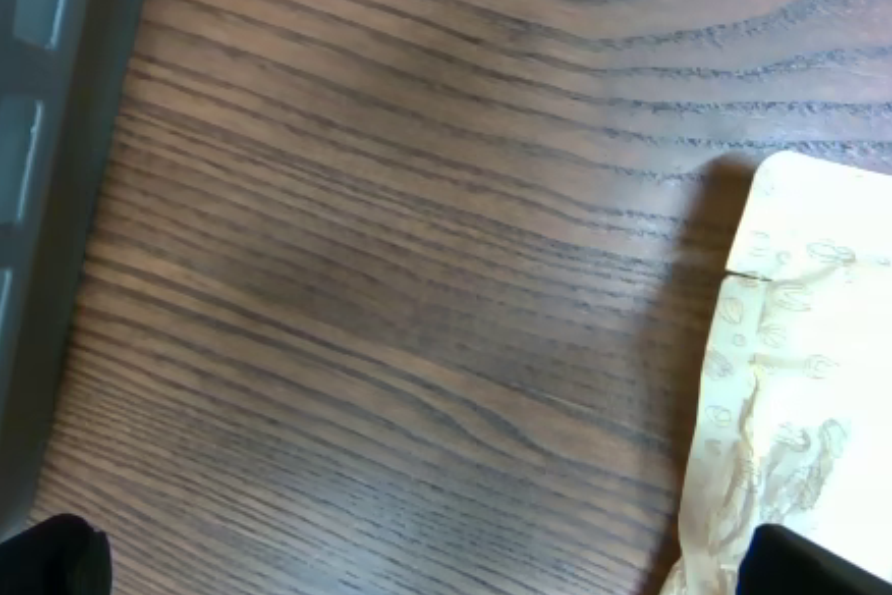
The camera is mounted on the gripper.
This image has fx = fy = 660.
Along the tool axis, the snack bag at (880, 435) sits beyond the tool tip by 29 mm.
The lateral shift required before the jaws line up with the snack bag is 87 mm to the right.
